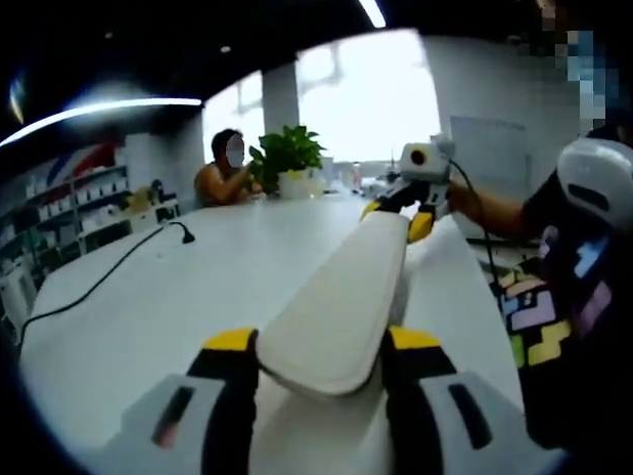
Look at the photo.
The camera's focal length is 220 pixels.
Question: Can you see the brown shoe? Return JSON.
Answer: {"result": false}

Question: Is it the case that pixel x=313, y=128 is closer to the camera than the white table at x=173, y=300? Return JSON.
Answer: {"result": false}

